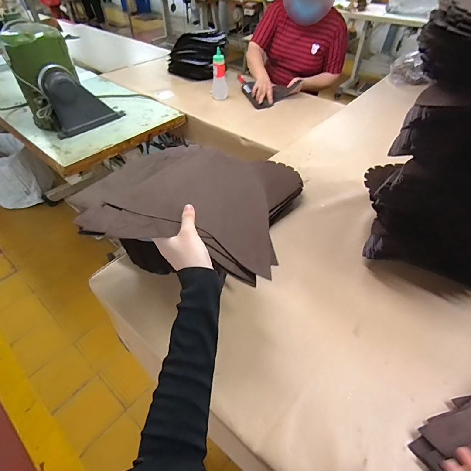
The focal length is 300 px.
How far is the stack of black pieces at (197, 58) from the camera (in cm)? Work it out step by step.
Edges: (170, 50), (223, 50)
Actual size ≈ 26.4 cm
Size in pixels = 223 - 170 = 53 px
Distance from the camera = focal length * actual size / size in pixels = 300 * 26.4 / 53 = 149.4 cm
